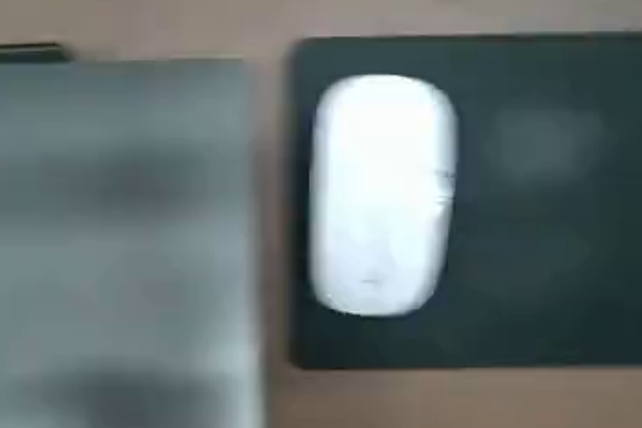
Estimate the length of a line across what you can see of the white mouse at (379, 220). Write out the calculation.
Real span ~ 11.1 cm
Endpoints: (375, 316), (387, 75)
Span in the image = sqrt((387 - 375)**2 + (316 - 75)**2) = 241 px
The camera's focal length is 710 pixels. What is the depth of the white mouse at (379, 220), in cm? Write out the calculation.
Depth = focal length * real span / span in the image = 710 * 11.1 / 241 = 32.7 cm
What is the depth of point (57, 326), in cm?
30.0
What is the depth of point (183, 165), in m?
0.304
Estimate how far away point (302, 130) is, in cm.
33.7
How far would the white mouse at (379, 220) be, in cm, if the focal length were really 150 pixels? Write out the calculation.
Depth = focal length * real span / span in the image = 150 * 11.1 / 241 = 6.9 cm
